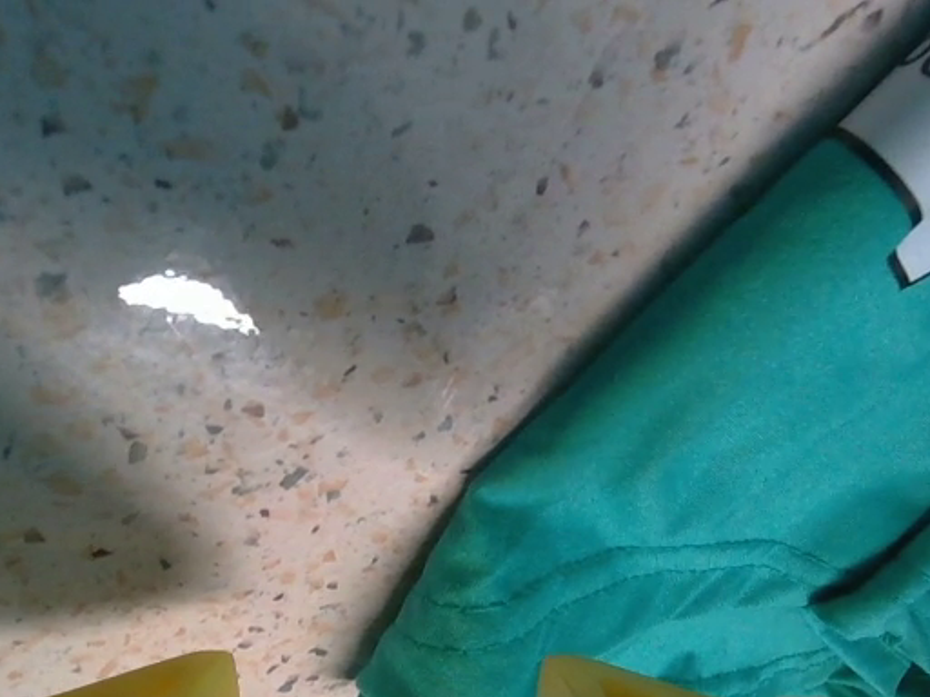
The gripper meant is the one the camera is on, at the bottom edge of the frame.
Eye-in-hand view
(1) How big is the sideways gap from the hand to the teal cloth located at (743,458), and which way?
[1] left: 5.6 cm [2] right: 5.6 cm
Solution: [2] right: 5.6 cm
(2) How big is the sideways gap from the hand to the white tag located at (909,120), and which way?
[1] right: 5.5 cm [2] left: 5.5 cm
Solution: [1] right: 5.5 cm
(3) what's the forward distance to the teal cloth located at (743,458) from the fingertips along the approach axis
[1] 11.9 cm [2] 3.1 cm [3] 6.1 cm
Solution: [2] 3.1 cm
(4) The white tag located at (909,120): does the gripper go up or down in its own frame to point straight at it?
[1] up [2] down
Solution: [1] up
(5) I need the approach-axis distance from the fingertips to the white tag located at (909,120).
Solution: 1.5 cm.
